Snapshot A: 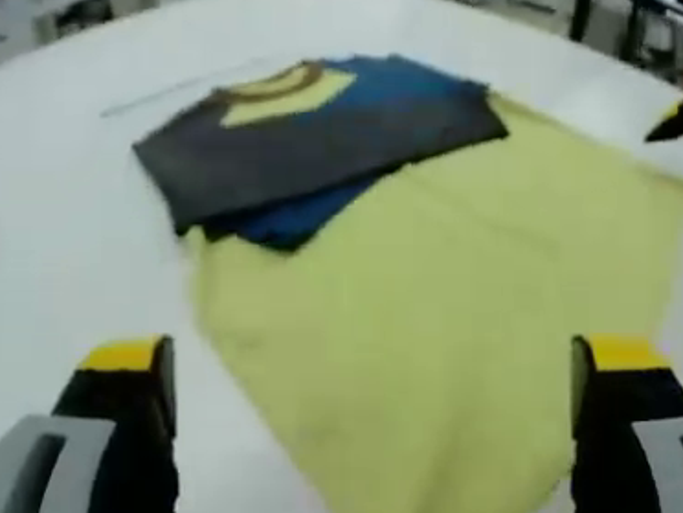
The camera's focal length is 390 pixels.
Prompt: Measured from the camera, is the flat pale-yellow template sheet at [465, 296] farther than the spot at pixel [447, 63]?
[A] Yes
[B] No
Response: B

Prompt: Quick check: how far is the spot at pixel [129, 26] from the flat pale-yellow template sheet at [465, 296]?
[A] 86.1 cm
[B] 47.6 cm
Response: A

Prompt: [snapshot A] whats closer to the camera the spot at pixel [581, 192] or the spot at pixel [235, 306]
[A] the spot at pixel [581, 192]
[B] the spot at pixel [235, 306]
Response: B

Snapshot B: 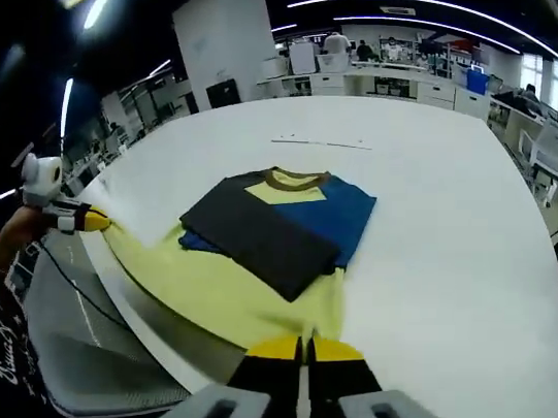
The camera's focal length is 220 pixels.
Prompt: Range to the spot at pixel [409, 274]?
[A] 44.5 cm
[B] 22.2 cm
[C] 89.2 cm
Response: B

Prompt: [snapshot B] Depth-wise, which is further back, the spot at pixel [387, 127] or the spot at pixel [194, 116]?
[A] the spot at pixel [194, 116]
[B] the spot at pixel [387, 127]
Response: A

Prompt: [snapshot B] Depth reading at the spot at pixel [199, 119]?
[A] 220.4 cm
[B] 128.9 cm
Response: B

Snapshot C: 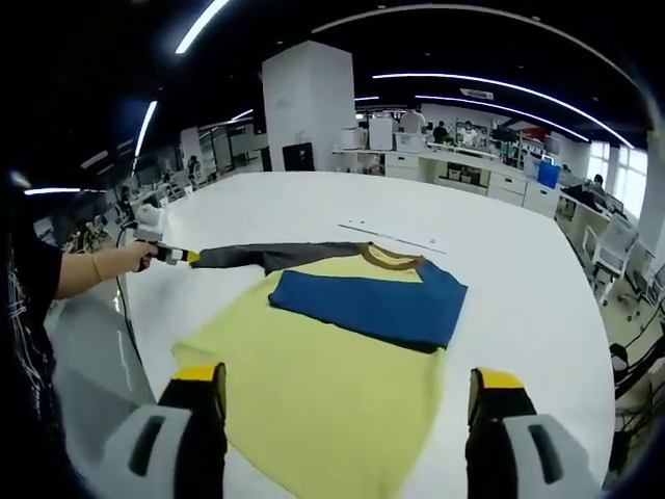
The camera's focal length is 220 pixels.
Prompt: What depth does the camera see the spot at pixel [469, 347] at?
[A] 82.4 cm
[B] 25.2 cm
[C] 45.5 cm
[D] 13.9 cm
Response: B

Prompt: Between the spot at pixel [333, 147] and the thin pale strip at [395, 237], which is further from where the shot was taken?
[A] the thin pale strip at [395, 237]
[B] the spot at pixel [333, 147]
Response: B

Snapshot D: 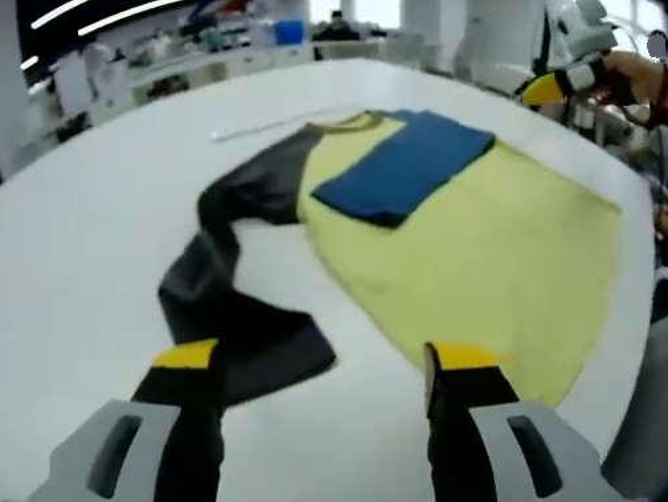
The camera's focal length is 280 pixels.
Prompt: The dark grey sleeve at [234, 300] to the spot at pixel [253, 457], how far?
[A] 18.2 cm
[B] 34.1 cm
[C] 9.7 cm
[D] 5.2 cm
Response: C

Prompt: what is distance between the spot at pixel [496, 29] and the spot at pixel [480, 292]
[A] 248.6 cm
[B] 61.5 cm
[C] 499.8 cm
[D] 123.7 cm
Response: C

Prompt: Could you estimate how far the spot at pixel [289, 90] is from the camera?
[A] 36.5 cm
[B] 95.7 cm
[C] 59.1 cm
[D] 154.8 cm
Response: C

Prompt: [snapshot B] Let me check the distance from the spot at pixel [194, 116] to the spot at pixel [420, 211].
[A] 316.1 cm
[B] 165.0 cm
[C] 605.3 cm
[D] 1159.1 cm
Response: B

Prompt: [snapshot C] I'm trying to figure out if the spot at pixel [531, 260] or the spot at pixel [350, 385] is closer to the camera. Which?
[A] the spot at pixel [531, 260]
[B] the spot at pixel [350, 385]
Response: B

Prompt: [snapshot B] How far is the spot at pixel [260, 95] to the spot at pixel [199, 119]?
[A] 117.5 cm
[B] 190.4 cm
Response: B

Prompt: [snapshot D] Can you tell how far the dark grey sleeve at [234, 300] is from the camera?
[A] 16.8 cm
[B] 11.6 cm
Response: A

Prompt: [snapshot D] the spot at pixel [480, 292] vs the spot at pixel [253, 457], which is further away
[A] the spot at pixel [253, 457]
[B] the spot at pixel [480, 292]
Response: B

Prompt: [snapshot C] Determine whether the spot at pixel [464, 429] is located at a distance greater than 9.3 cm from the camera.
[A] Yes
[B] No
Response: A

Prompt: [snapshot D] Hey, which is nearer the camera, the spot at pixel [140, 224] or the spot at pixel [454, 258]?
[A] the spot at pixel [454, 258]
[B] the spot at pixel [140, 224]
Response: A

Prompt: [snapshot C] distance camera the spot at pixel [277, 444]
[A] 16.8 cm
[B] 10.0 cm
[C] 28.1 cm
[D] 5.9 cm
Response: A

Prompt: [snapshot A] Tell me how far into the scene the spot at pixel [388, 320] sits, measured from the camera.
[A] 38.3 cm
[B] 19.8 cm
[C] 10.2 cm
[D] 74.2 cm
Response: B

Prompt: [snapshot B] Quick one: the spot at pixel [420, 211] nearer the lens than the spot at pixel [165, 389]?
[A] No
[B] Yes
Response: A

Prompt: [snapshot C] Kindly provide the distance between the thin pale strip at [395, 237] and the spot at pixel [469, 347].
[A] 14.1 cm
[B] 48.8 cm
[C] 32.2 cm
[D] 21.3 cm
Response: C

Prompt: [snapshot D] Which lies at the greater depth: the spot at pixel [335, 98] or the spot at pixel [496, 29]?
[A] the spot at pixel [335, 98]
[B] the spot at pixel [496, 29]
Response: B

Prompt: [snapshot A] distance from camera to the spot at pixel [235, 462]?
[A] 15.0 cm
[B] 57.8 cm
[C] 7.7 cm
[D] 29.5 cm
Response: A

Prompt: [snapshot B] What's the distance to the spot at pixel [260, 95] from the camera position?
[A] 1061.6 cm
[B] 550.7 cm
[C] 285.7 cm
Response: C

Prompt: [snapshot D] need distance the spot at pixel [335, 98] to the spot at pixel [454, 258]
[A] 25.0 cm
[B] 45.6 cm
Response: B

